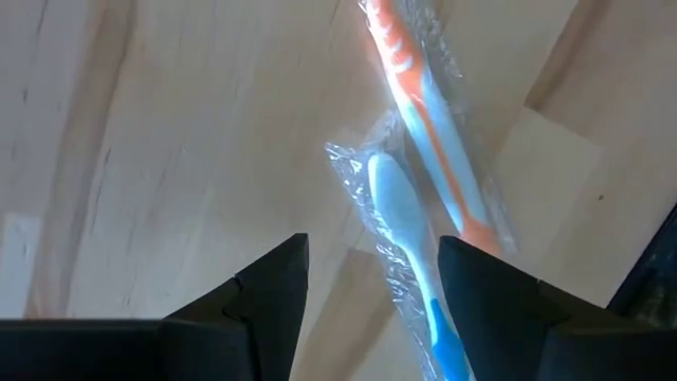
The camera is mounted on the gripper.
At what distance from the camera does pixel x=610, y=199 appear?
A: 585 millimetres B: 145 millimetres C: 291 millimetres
B
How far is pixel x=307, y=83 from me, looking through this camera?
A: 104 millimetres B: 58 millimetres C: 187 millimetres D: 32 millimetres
A
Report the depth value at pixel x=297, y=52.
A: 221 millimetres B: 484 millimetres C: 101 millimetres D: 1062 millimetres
C
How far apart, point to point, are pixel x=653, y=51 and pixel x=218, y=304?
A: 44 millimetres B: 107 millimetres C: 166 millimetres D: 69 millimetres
C
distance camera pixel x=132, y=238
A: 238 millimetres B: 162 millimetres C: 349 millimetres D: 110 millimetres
D
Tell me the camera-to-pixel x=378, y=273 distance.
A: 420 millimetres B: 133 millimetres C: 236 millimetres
B
